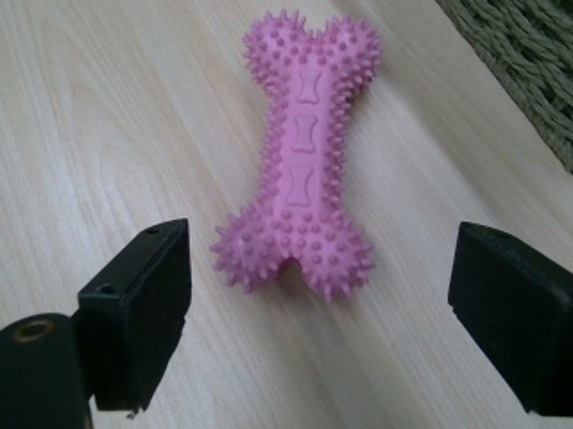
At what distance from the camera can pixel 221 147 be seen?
177 millimetres

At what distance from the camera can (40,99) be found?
0.186 m

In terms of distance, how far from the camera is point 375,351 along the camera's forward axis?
6.04 inches

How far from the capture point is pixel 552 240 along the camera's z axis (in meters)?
0.163

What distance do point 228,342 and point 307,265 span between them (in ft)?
0.164

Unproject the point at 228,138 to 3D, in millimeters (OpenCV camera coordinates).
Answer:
(-27, -35, 178)

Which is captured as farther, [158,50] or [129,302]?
[158,50]

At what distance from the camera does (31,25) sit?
197 mm

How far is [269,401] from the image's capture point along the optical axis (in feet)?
0.491

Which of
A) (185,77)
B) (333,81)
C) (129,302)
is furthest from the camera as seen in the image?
(185,77)

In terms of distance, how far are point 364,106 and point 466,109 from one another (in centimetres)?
4.7

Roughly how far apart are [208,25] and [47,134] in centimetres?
9.4

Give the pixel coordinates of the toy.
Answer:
[303, 156]

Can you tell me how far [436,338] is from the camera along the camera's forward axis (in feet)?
0.506

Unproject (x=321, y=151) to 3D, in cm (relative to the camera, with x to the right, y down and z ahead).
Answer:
(1.3, -2.4, 14.6)

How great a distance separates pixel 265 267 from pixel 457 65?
13.5 centimetres

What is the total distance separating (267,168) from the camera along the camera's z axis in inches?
5.80

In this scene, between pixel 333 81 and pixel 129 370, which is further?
pixel 333 81
